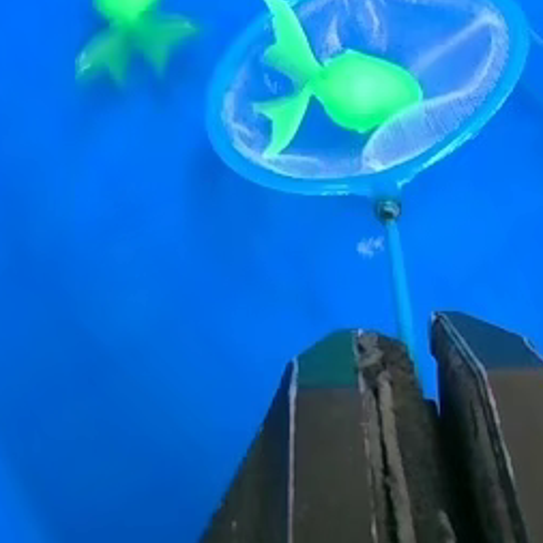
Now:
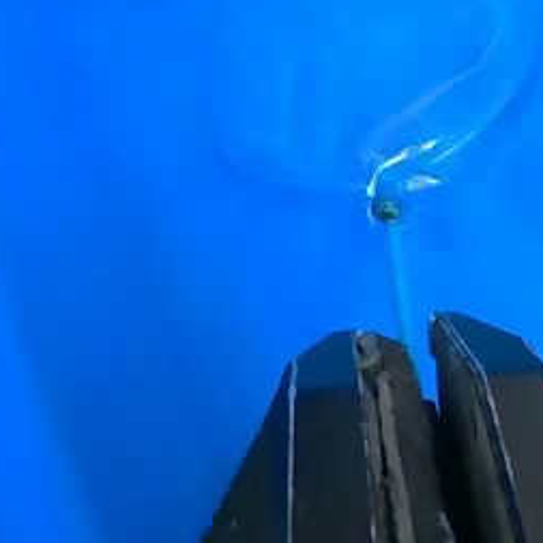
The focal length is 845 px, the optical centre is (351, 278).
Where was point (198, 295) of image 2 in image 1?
[136, 309]
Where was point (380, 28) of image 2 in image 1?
[242, 94]
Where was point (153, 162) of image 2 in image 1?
[86, 220]
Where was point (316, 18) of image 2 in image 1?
[192, 95]
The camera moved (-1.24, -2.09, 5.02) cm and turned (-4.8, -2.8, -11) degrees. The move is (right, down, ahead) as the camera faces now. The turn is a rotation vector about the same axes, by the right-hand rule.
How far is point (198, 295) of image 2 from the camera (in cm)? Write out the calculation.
In image 1: (136, 309)
Lens distortion: small
Without the rotation = (136, 309) rotated by (4.8, 2.8, 11) degrees = (184, 201)
Parallax in y = 201 − 295 = -94 px
Pixels from centre = 201 − 278 = -77 px
Depth = (focal length × move down − pixels from centre × move ahead) ÷ parallax = (845 × (-2.09) − (-77) × 5.02) ÷ (-94) = (-1766.05 − (-386.54)) ÷ (-94) = -1379.51 ÷ (-94) = 14.7 cm
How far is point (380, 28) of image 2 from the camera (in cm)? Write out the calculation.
In image 1: (242, 94)
Lens distortion: small
Without the rotation = (242, 94) rotated by (4.8, 2.8, 11) degrees = (326, 6)
Parallax in x = 326 − 380 = -54 px
Pixels from centre = 326 − 351 = -25 px
Depth = (focal length × move right − pixels from centre × move ahead) ÷ parallax = (845 × (-1.24) − (-25) × 5.02) ÷ (-54) = (-1047.8 − (-125.5)) ÷ (-54) = -922.3 ÷ (-54) = 17.1 cm
